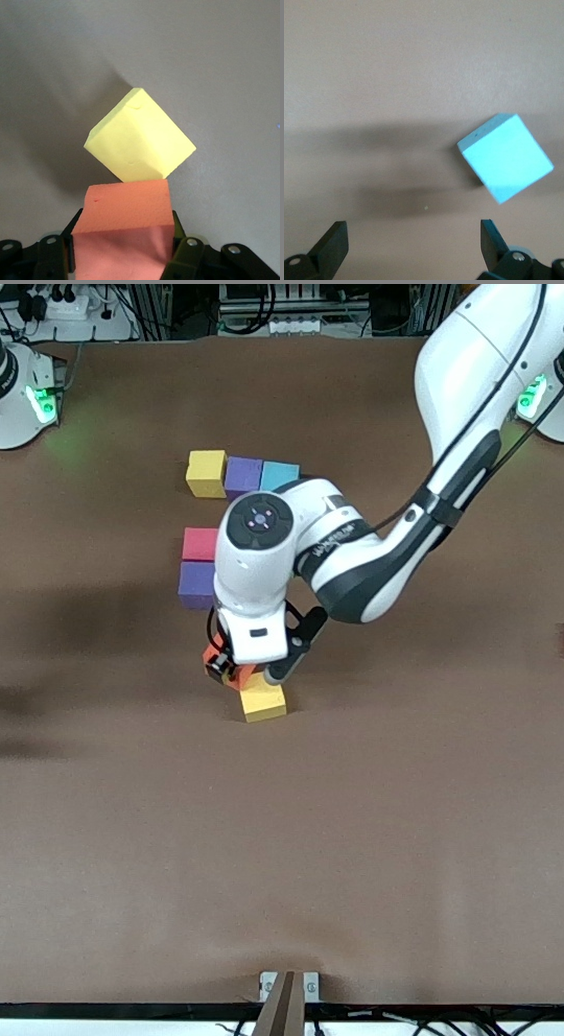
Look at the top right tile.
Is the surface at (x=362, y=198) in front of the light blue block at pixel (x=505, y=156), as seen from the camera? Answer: no
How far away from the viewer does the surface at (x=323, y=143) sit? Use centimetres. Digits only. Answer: 26.7
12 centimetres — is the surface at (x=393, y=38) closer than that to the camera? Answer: no
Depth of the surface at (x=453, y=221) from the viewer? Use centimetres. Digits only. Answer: 26.9
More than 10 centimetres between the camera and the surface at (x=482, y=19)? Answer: yes
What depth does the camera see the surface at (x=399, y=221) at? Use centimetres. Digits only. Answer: 27.3
